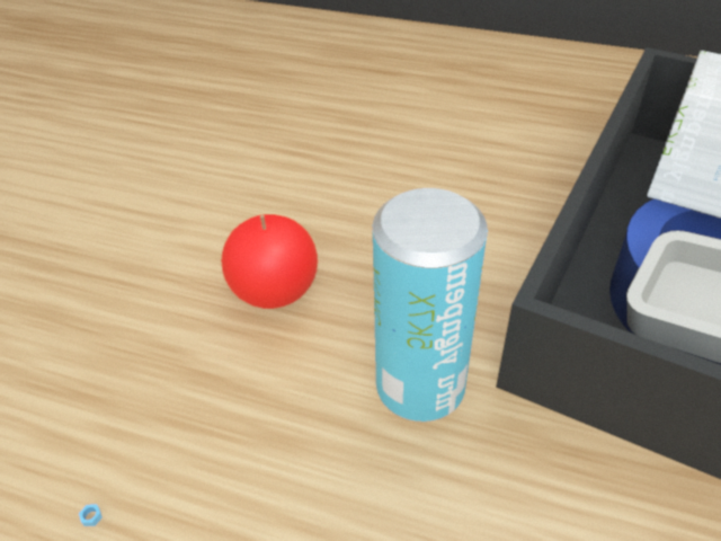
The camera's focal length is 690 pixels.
The nut at <87, 512> appears at a camera distance of 36 cm.
Relative to the camera, the can at <426, 300> sits at a depth of 32 cm.
Of the two, pixel <62, 142> and pixel <241, 311>, the farther is pixel <62, 142>.
Pixel <656, 298> lies at roughly 38 cm from the camera.
The distance separating the nut at <87, 512> and pixel <635, 154> is roughly 47 cm.
The distance between the lens and pixel <555, 204> is 52 cm.
